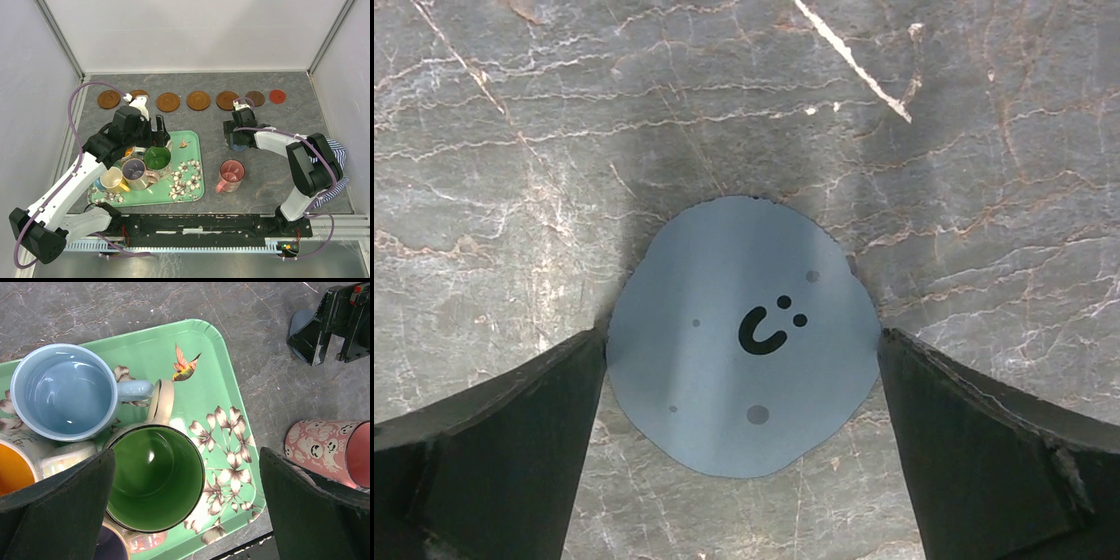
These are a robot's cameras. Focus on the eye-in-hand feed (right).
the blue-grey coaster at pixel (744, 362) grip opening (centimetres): 8.2
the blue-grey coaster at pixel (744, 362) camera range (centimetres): 15.5
